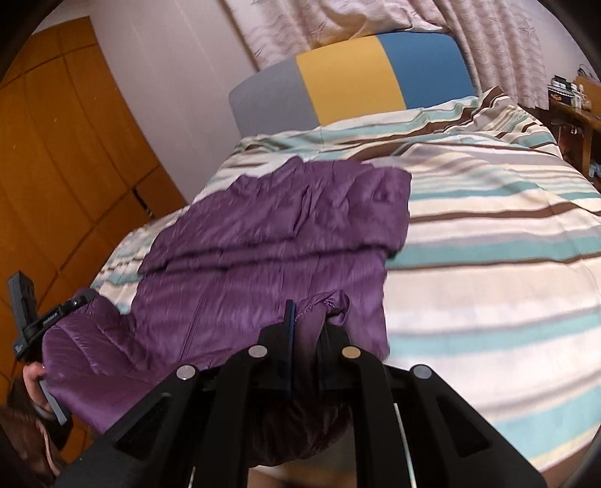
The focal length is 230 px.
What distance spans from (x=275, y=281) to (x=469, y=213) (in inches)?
10.08

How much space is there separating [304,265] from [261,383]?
19.5 cm

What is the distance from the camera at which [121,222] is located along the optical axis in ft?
3.87

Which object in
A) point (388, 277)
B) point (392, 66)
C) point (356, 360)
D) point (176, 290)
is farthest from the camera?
point (392, 66)

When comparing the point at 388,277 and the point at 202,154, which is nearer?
the point at 388,277

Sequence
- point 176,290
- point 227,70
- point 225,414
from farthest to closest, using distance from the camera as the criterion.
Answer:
1. point 227,70
2. point 176,290
3. point 225,414

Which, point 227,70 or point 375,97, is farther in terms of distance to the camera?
point 227,70

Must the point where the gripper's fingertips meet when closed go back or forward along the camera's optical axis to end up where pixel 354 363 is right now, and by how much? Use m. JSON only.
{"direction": "back", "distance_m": 0.058}

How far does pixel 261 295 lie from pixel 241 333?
48 mm

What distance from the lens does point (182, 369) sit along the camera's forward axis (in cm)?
6.4

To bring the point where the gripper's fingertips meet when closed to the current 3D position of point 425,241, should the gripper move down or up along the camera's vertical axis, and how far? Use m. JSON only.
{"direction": "up", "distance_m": 0.048}

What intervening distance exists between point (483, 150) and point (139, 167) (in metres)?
1.88

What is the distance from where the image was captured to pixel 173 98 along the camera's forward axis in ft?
3.70

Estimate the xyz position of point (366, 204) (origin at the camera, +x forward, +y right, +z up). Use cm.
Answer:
(28.4, 8.4, 6.0)

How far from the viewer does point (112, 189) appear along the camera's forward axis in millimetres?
1113

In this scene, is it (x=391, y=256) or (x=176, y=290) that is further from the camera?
(x=176, y=290)

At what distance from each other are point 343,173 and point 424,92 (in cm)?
76.1

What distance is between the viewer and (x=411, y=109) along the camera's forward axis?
74.5cm

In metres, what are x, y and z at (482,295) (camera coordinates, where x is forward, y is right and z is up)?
(0.162, 0.167, -0.041)

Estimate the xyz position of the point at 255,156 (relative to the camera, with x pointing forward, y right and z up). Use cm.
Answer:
(82.8, -17.4, 36.3)

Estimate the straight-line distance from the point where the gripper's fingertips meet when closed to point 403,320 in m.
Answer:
0.11

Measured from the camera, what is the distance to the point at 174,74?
1.00m

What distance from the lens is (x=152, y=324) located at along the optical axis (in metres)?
0.26

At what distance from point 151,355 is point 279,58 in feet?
4.25

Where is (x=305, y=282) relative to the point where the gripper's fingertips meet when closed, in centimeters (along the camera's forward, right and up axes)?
(11.1, 0.4, 0.4)

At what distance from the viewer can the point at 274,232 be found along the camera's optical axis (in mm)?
315

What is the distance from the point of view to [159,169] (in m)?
1.50
